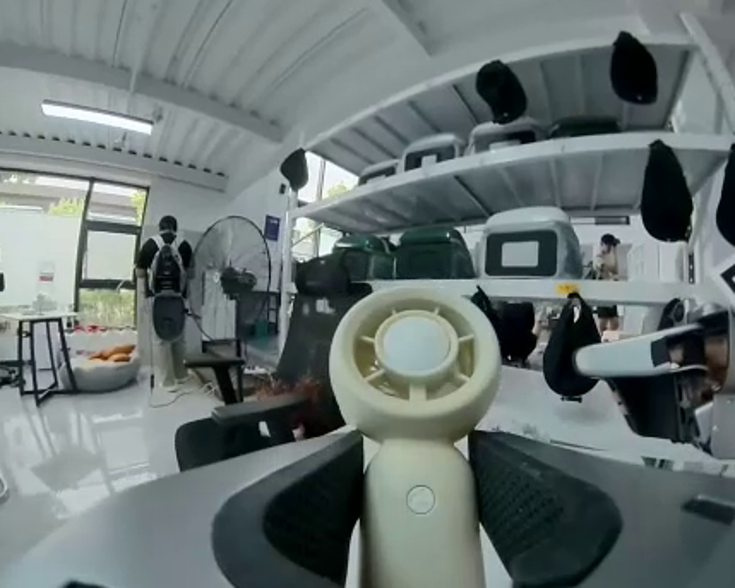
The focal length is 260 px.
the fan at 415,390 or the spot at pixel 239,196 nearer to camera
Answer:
the fan at 415,390
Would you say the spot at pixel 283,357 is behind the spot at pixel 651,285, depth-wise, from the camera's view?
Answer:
yes
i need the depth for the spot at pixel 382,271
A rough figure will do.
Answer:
121 centimeters
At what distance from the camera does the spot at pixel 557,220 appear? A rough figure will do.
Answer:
62 centimeters
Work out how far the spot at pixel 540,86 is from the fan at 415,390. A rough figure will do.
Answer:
128 centimeters
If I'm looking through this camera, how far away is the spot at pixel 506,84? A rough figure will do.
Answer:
62 centimeters
